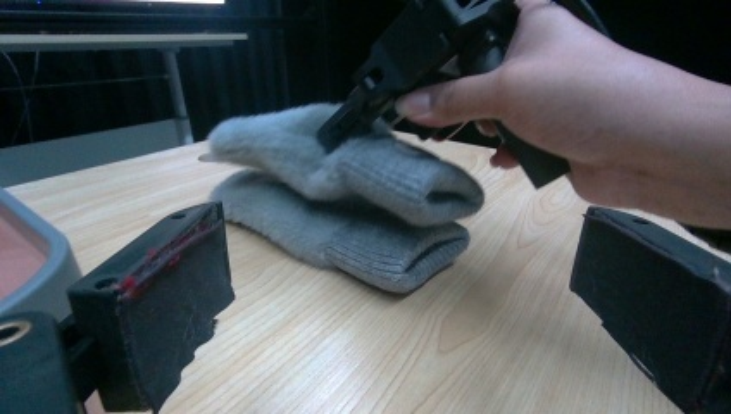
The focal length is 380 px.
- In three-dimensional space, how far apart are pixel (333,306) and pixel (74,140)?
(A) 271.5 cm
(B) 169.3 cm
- B
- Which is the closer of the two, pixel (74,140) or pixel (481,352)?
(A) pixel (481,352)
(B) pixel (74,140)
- A
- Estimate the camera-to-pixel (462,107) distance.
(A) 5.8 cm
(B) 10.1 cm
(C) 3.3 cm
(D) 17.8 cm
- D
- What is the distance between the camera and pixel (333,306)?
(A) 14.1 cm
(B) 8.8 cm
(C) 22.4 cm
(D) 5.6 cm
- C
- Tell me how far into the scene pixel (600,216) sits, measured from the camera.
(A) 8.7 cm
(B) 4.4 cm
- A
